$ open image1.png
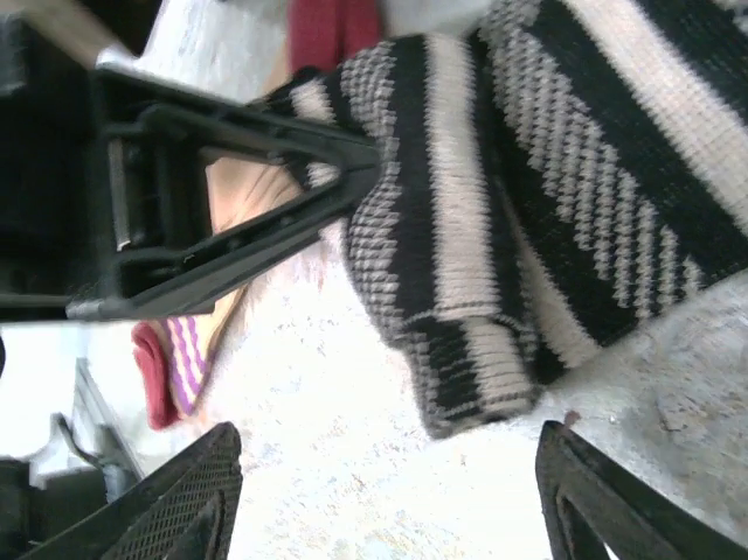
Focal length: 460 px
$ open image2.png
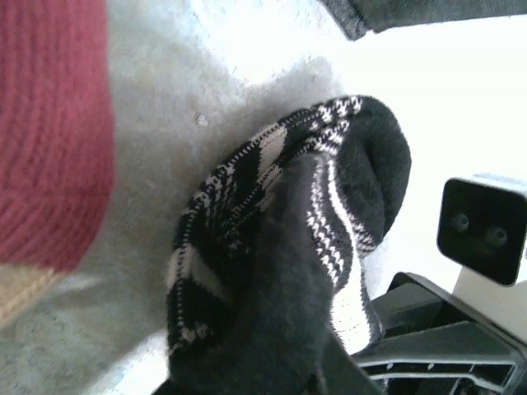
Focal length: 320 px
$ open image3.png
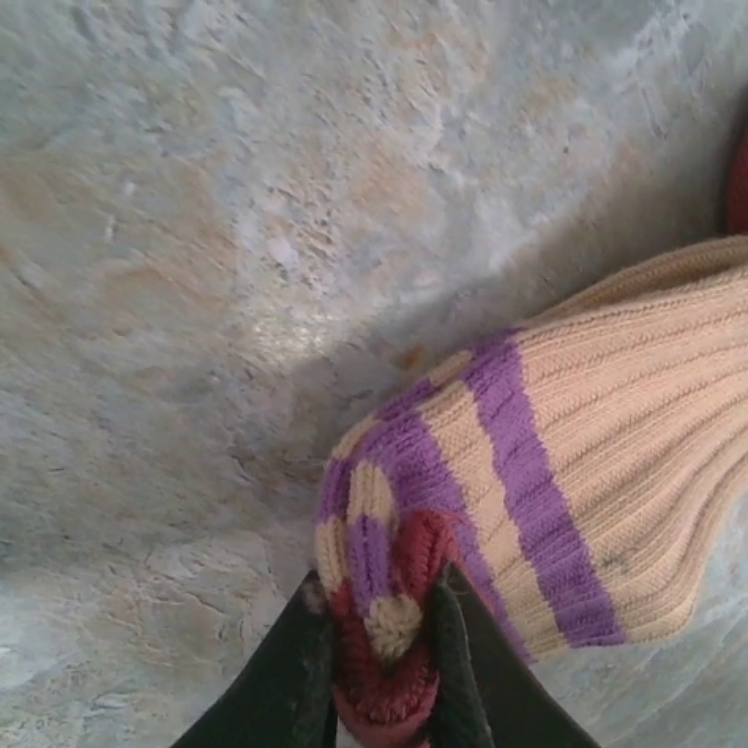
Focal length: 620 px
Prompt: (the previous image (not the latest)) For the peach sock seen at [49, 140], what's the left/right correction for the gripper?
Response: Relative to the jaws, the side-to-side position of the peach sock seen at [49, 140] is 1.0 inches left.

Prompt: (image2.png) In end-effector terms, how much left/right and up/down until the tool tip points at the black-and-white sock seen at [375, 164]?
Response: For the TCP to aim directly at the black-and-white sock seen at [375, 164], the required in-plane correction is 1.6 inches right and 1.2 inches up.

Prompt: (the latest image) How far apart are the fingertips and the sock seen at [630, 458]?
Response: Straight-line range from the fingertips to the sock seen at [630, 458]: 2.6 inches.

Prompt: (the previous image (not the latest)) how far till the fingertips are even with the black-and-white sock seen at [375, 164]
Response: Along the gripper's pointing direction, the black-and-white sock seen at [375, 164] lies ahead of the fingertips by 1.6 inches.

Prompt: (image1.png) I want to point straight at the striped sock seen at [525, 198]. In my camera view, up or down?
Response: Going by the hand-eye camera, the hand must shift toward the striped sock seen at [525, 198] up.

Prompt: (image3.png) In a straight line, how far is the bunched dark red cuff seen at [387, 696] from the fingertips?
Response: From the fingertips, the distance to the bunched dark red cuff seen at [387, 696] comes to 0.7 inches.

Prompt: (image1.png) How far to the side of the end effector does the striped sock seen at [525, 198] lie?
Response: Seen from the wrist camera, the striped sock seen at [525, 198] is offset from the fingertips by 1.4 inches right.

